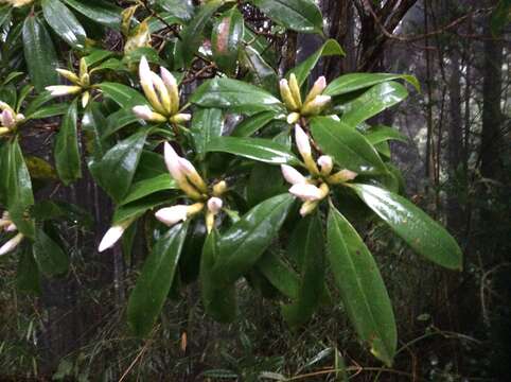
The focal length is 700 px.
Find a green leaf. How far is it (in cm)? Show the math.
Pixel: (360, 289)
Edges: (331, 206), (390, 363)
Apparent span = sqrt((390 - 331)^2 + (363 - 206)^2) = 168 px
Physical span ≈ 10.8 cm
Distance from the camera = focal length * physical span / apparent span = 700 * 10.8 / 168 = 45.0 cm
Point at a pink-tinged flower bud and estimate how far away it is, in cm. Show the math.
Pixel: (148, 85)
Edges: (140, 59), (158, 111)
Apparent span = sqrt((158 - 140)^2 + (111 - 59)^2) = 55 px
Physical span ≈ 4.0 cm
Distance from the camera = focal length * physical span / apparent span = 700 * 4.0 / 55 = 50.9 cm
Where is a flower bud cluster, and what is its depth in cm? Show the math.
Pixel: (317, 175)
Edges: (299, 125), (318, 204)
Apparent span = sqrt((318 - 299)^2 + (204 - 125)^2) = 81 px
Physical span ≈ 5.4 cm
Distance from the camera = focal length * physical span / apparent span = 700 * 5.4 / 81 = 46.7 cm
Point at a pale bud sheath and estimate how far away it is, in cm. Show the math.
Pixel: (63, 90)
Edges: (47, 89), (81, 89)
Apparent span = 81 - 47 = 34 px
Physical span ≈ 2.7 cm
Distance from the camera = focal length * physical span / apparent span = 700 * 2.7 / 34 = 55.6 cm
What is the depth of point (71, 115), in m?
0.570
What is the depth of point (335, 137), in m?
0.473
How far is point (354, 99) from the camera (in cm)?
54.7
